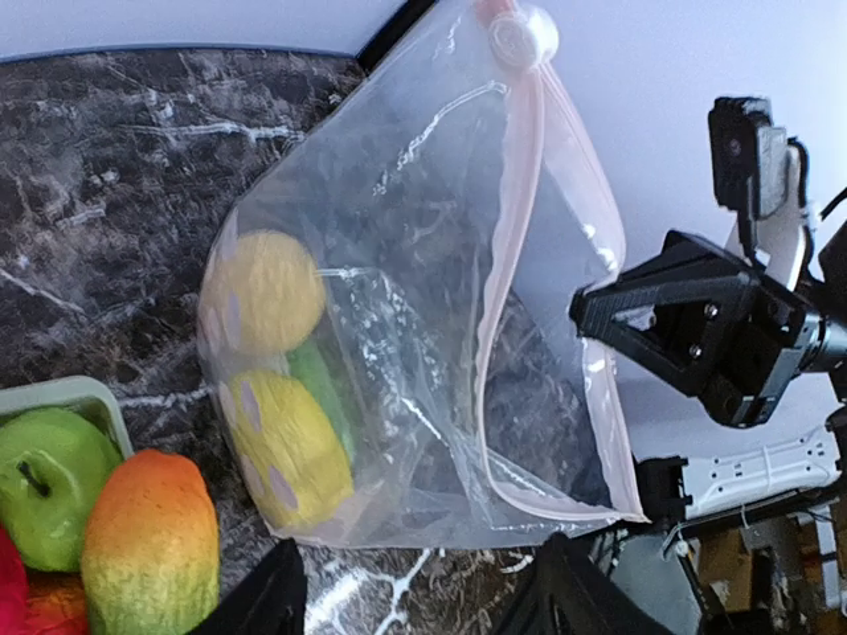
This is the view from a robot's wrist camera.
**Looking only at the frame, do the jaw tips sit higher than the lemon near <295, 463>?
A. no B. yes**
A

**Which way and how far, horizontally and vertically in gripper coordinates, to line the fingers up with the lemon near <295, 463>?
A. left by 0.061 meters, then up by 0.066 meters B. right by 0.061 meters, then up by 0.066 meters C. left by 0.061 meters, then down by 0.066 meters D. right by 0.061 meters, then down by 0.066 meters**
C

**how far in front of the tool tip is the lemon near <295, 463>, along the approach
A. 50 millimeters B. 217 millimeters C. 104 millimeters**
C

